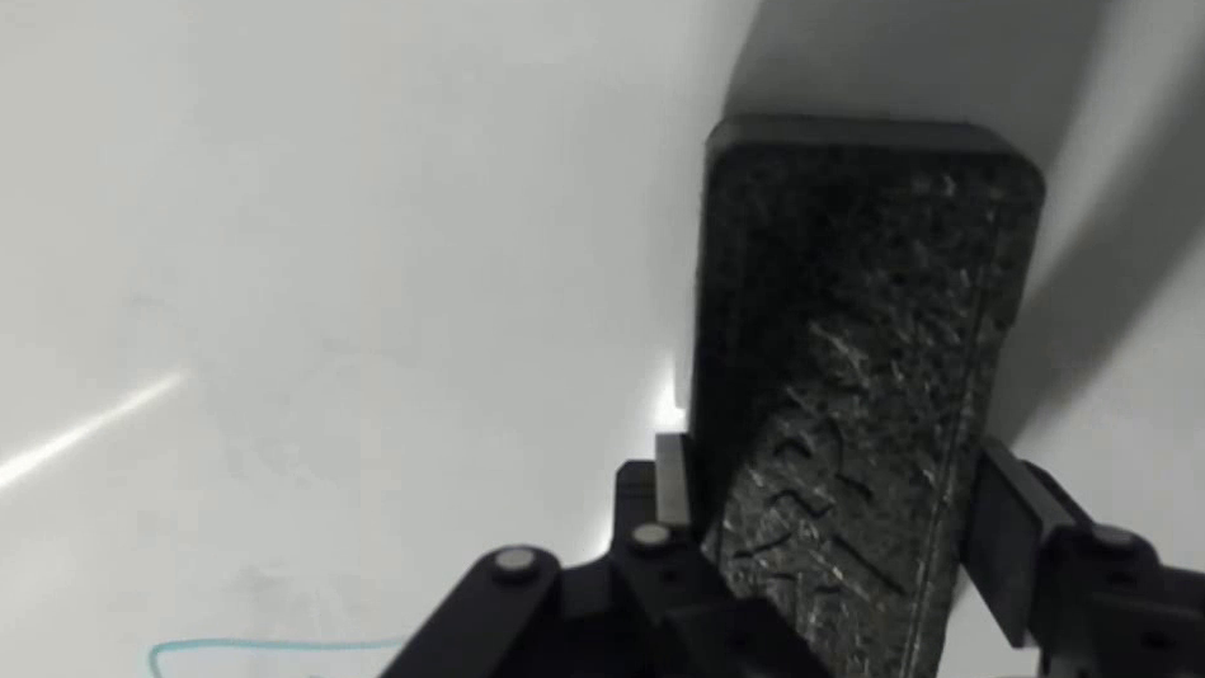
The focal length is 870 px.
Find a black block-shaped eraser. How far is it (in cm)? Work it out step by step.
Location: (855, 290)
Edge pixels: (691, 385), (986, 412)
Span in the image = sqrt((986 - 691)**2 + (412 - 385)**2) = 296 px
Actual span ~ 4.9 cm
Depth = focal length * actual span / span in the image = 870 * 4.9 / 296 = 14.4 cm
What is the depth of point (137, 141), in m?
0.179
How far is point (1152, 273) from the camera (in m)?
0.159
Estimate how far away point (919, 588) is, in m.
0.155
